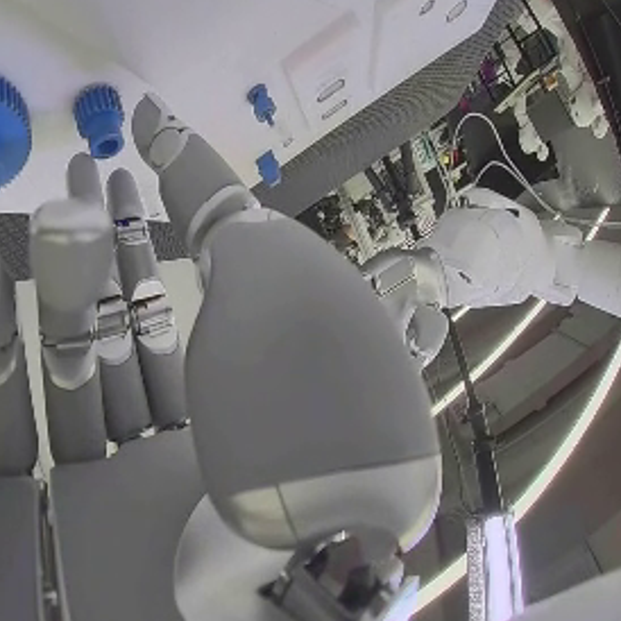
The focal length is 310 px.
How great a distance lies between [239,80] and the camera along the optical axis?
0.147m

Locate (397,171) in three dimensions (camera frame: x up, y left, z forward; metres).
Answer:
(0.304, -0.264, 0.854)

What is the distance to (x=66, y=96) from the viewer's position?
0.080 meters

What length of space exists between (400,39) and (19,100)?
0.813ft

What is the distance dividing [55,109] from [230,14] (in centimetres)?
8.1

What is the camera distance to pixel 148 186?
0.188m

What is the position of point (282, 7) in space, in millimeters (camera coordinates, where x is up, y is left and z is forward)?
(109, 5, 113)

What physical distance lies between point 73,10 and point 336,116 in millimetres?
255

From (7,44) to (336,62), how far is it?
0.190 m

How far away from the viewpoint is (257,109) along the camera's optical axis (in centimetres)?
16.7

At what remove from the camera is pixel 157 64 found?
0.098 metres

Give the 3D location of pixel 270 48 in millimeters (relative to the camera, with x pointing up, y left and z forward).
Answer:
(108, 14, 137)

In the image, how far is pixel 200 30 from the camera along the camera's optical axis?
9.6cm

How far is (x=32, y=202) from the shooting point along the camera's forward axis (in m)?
0.120

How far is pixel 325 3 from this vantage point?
0.127 meters

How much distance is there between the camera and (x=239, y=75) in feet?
0.467
